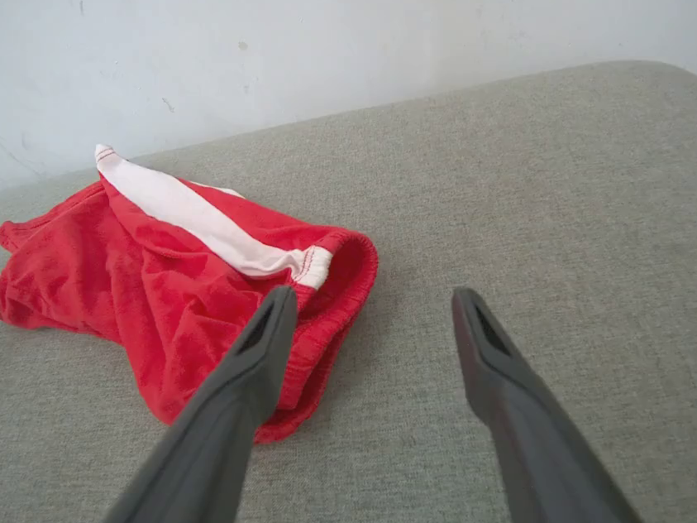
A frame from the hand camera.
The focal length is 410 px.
Depth of the surface at (643,275) from the viewer?
A: 205 millimeters
B: 444 millimeters
-> A
Depth of the garment seen at (178,280) from the viewer?
A: 226 millimeters
B: 379 millimeters
C: 634 millimeters
-> A
Depth of the surface at (31,78) from the viewer?
A: 1382 millimeters
B: 2296 millimeters
C: 500 millimeters
D: 832 millimeters
-> C
Depth of the surface at (511,100) from the viewer?
A: 50 millimeters
B: 344 millimeters
C: 181 millimeters
D: 96 millimeters
-> B
